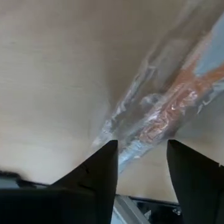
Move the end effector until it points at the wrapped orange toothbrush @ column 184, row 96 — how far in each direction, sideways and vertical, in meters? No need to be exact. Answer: 0.02 m to the right, 0.03 m up.
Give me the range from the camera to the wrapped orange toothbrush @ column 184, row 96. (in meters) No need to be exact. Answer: ~0.09 m.
